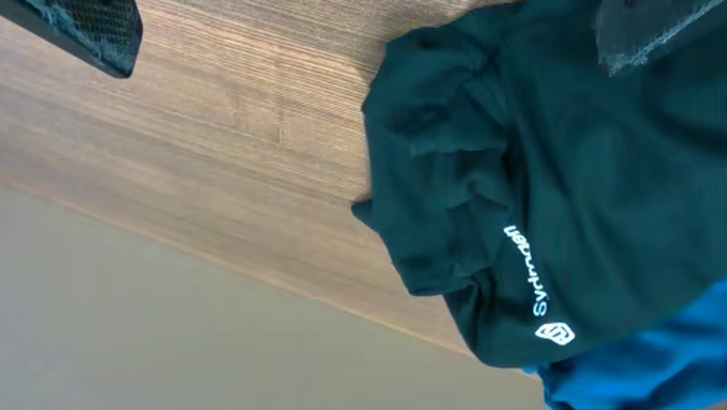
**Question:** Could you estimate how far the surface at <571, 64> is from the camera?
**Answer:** 0.213 m

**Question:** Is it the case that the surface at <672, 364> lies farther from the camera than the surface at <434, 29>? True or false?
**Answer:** True

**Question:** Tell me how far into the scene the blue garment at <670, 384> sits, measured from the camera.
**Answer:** 0.302 m

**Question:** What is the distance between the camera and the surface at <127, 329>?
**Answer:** 0.557 m

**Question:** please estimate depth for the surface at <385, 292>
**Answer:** 0.522 m

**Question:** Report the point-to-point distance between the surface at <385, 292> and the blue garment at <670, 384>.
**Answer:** 0.283 m

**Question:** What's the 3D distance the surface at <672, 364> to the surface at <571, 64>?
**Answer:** 0.215 m

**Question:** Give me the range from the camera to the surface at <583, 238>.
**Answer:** 0.256 m

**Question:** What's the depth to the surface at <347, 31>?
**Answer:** 0.279 m

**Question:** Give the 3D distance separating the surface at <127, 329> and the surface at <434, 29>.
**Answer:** 0.501 m

